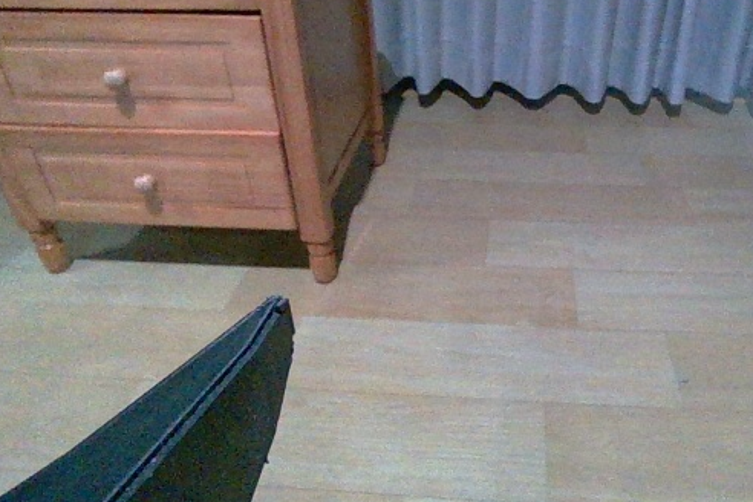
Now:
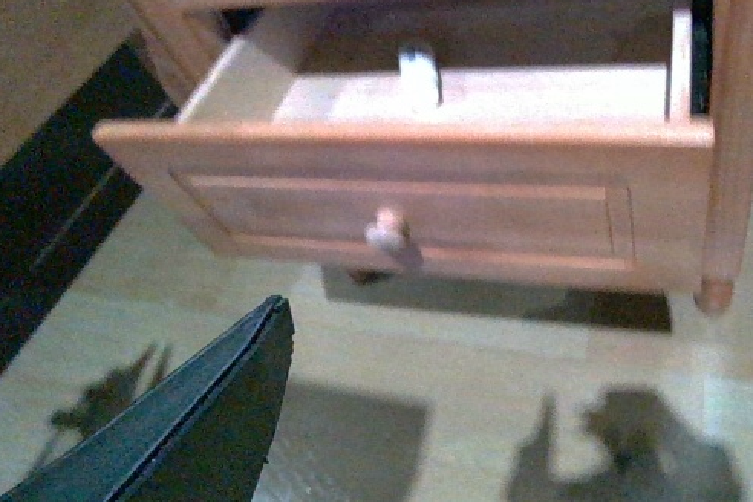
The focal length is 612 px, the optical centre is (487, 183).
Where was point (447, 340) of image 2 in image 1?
hidden
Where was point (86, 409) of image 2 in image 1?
out of view
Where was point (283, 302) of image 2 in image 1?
on the gripper
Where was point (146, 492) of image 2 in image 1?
on the gripper
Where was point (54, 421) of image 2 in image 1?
out of view
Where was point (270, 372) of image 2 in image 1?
on the gripper
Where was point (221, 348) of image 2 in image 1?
on the gripper
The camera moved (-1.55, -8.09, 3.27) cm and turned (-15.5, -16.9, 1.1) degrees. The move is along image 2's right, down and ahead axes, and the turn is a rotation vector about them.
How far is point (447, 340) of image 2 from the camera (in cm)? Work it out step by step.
Same point in image 1: hidden, so can't triangulate
Depth ≈ 71.7 cm
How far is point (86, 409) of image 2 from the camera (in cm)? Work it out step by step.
Same point in image 1: out of view, so can't triangulate
Depth ≈ 78.1 cm
